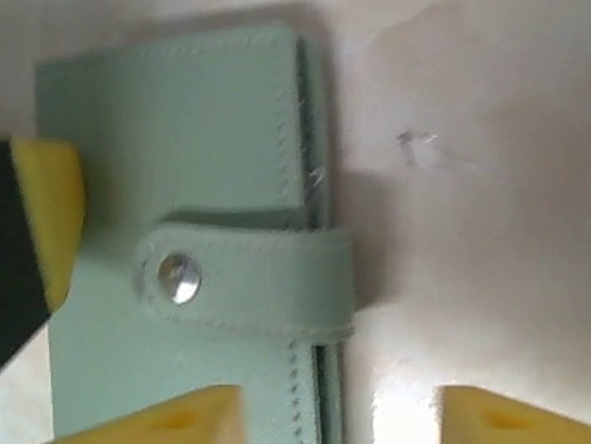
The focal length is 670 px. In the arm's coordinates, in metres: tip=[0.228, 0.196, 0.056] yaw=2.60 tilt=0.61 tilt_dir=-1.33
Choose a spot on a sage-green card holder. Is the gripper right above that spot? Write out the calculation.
Sage-green card holder: at (214, 268)
Where the gripper would land: (442, 331)
Offset right in the picture ~ -0.043 m
Offset up in the picture ~ 0.013 m
Picture right, in the arm's axes = (cos(yaw), sin(yaw)) = (cos(2.60), sin(2.60)) = (-0.857, 0.516)
Picture up, in the arm's axes = (-sin(yaw), cos(yaw)) = (-0.516, -0.857)
Move = offset right * picture right + offset up * picture up = -0.043 * (-0.857, 0.516) + 0.013 * (-0.516, -0.857) = (0.030, -0.033) m
Goal = tip + move = (0.228, 0.196) + (0.030, -0.033) = (0.258, 0.163) m
Length of the move = sqrt(0.030**2 + (-0.033)**2) = 0.045 m
Lined up (within 0.02 m)? 0.045 >= 0.02, so no
